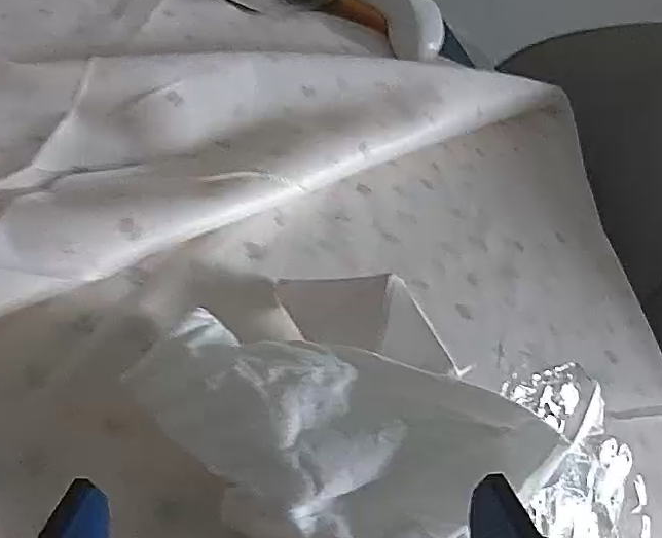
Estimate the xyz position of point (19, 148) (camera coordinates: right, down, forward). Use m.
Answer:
(-0.109, -0.045, 0.202)

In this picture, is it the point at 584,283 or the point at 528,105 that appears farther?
the point at 528,105

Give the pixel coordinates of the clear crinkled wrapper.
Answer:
(583,446)

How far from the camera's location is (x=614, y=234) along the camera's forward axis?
51.8 centimetres

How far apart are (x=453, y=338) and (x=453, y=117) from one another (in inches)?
6.42

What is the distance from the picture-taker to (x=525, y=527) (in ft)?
0.30

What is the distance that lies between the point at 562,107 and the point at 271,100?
0.971ft

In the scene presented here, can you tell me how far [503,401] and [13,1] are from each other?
11.95 inches

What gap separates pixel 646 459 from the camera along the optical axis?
0.24m

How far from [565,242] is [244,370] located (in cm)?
26.1

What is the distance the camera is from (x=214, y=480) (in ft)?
0.50

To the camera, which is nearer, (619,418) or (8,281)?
(8,281)

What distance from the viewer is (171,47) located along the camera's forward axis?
0.30 metres

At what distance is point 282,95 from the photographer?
282 mm

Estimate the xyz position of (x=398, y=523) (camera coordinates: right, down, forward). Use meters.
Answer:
(0.015, 0.053, 0.125)

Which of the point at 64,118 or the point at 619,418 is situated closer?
the point at 64,118

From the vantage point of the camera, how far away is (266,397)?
0.13m

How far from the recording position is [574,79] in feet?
1.74
